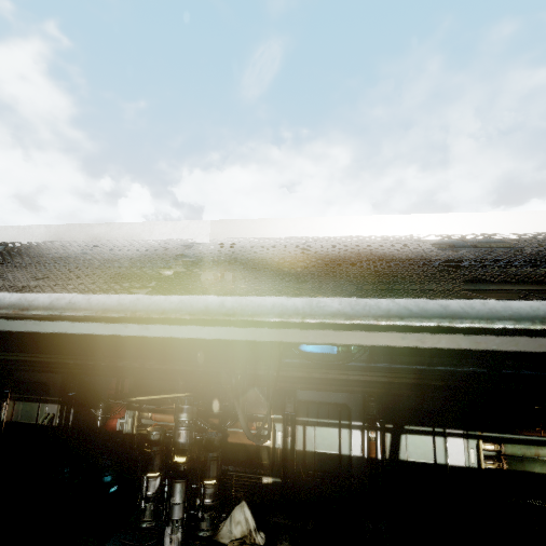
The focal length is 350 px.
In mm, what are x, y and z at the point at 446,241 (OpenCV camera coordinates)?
(1151, -213, 2338)

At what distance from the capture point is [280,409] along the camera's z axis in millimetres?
7476

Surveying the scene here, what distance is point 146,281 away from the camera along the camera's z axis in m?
1.95

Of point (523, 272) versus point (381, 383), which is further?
point (381, 383)

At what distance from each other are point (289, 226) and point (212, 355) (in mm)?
4369

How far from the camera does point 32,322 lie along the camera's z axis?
25.5 inches

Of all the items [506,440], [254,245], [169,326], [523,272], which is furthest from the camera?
[506,440]

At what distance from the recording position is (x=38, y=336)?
6828mm

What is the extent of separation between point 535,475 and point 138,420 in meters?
8.06

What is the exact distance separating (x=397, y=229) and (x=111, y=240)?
2209 mm

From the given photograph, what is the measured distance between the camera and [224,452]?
24.8ft

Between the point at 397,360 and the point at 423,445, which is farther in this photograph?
the point at 397,360

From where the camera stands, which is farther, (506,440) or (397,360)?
(397,360)

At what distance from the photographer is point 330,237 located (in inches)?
94.7

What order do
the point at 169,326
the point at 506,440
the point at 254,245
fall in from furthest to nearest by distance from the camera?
the point at 506,440 → the point at 254,245 → the point at 169,326

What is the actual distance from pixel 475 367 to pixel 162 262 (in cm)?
803

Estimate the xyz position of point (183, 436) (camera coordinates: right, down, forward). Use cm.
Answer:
(-159, 292, 616)

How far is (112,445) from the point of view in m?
9.69

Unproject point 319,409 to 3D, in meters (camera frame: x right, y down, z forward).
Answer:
(0.98, 2.88, 7.38)

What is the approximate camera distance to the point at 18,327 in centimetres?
66

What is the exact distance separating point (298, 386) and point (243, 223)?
4638 millimetres

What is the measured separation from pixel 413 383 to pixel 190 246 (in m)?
5.15

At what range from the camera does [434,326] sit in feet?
1.80
